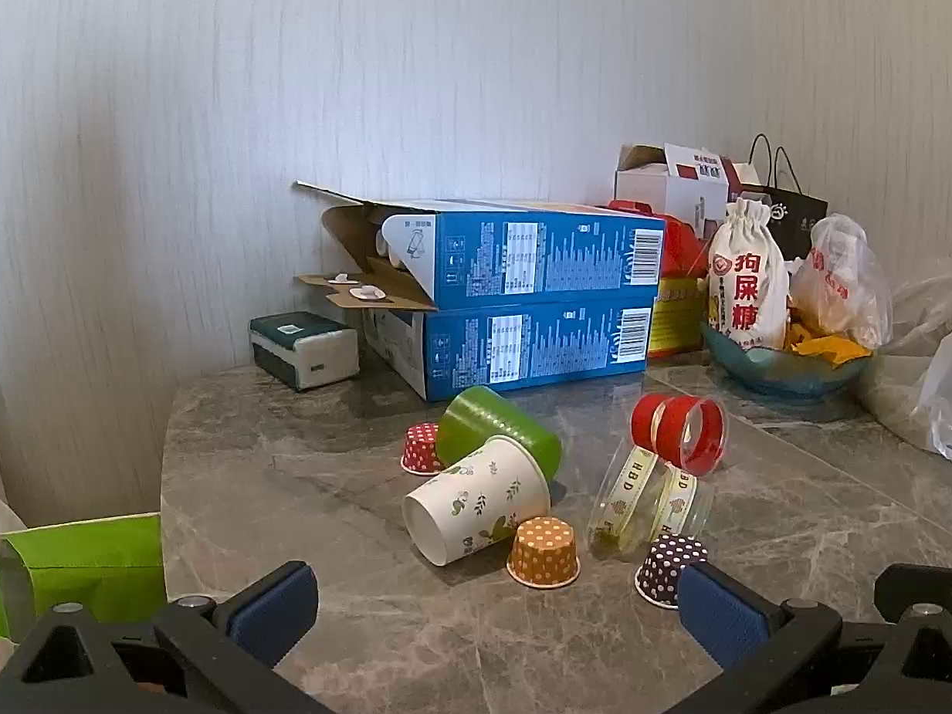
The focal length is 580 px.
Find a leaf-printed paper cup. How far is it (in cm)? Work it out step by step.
Position in the image: (494, 488)
Opposite edges: (414, 543), (536, 463)
Apparent span = √((536 - 414)² + (543 - 463)²) = 146 px
Actual span ≈ 9.8 cm
Depth = focal length · actual span / apparent span = 580 · 9.8 / 146 = 38.9 cm
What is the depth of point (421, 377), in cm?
62.0
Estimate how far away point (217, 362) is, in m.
0.725
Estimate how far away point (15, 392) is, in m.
0.576
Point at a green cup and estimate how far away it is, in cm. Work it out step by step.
Position in the image: (477, 415)
Opposite edges: (439, 422), (559, 439)
Apparent span = √((559 - 439)² + (439 - 422)²) = 121 px
Actual span ≈ 9.6 cm
Depth = focal length · actual span / apparent span = 580 · 9.6 / 121 = 46.0 cm
